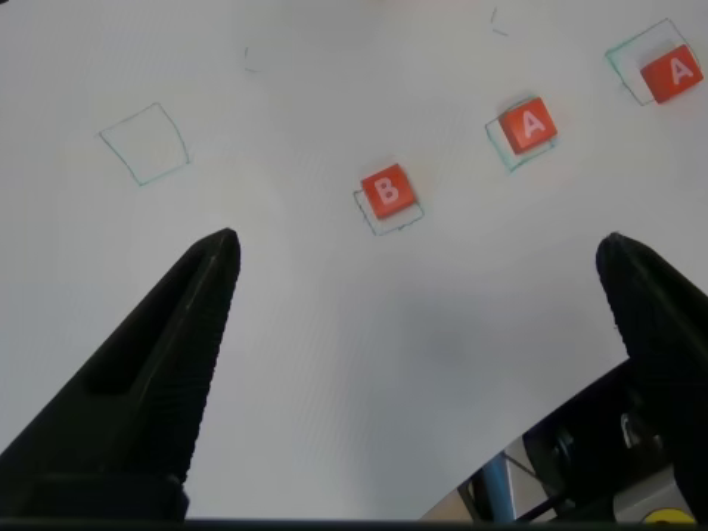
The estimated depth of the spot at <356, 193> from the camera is 351 millimeters.
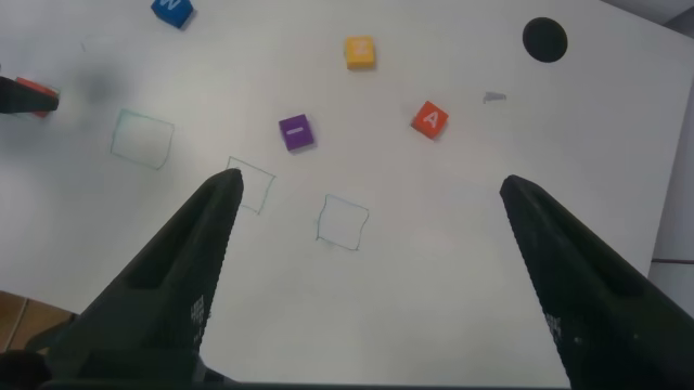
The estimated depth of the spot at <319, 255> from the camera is 376 millimeters.
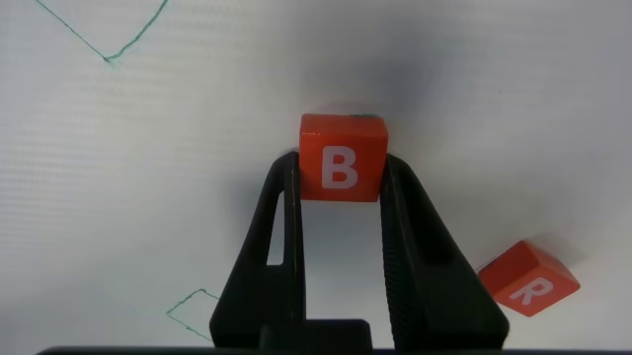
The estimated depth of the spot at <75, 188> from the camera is 140 millimeters.
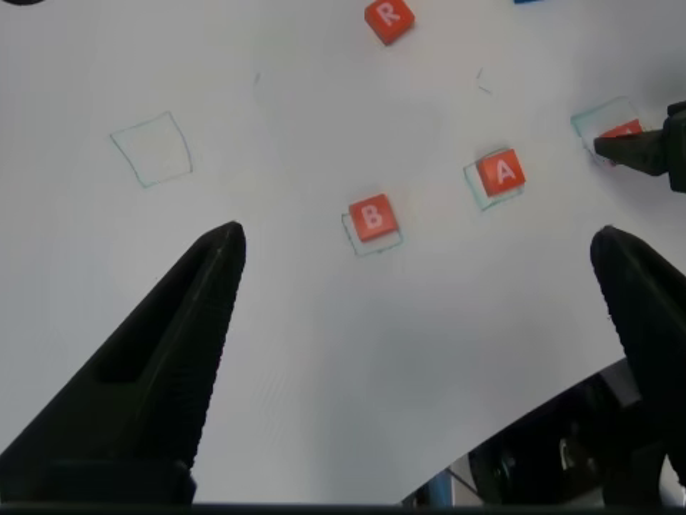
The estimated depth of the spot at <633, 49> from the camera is 387 millimeters.
